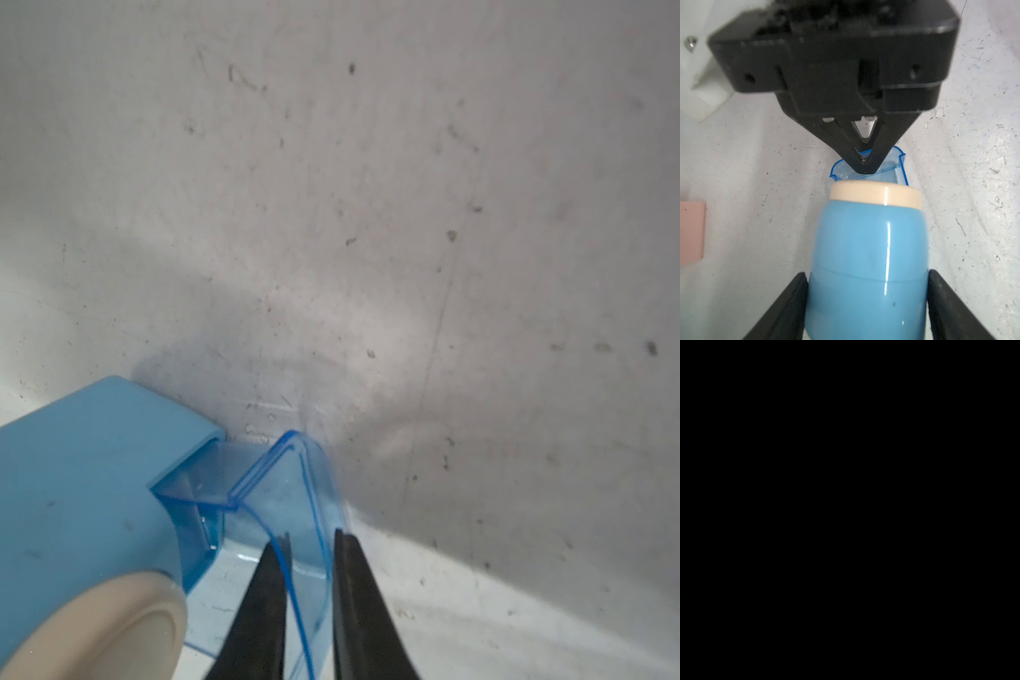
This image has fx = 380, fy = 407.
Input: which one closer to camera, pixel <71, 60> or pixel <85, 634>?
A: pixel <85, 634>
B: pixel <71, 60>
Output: A: pixel <85, 634>
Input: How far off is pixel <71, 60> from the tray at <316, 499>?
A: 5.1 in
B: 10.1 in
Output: A: 5.1 in
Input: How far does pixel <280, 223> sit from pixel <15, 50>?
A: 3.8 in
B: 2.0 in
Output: A: 3.8 in
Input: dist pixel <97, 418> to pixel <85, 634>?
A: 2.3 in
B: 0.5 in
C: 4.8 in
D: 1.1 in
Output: A: 2.3 in
